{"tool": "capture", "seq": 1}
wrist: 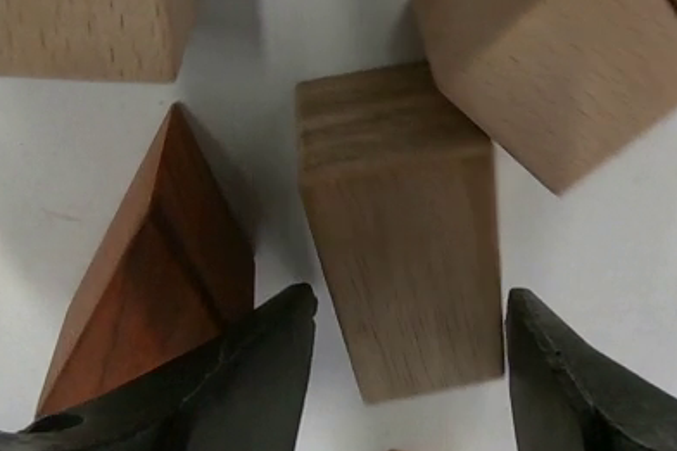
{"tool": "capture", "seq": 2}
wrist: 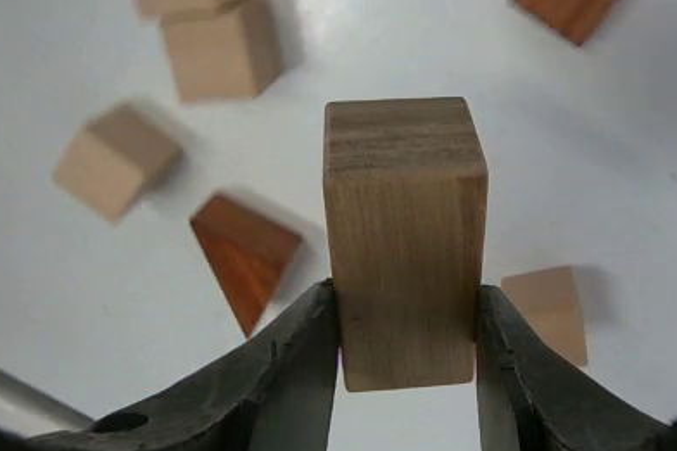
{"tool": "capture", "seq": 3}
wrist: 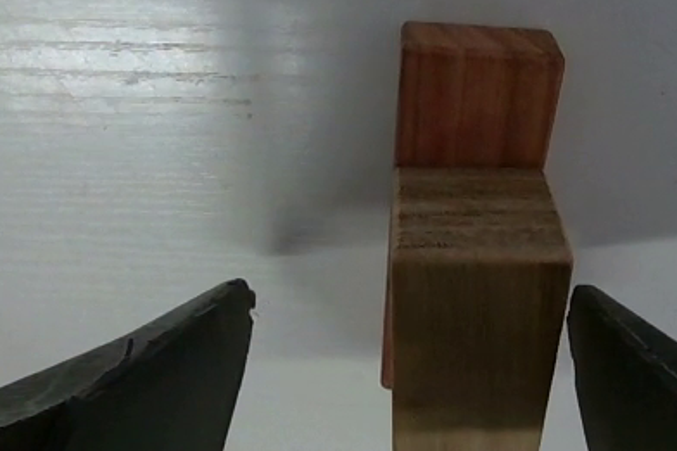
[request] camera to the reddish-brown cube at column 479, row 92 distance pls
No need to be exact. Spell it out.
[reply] twelve centimetres
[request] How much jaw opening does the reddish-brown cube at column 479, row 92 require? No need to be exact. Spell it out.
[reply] three centimetres
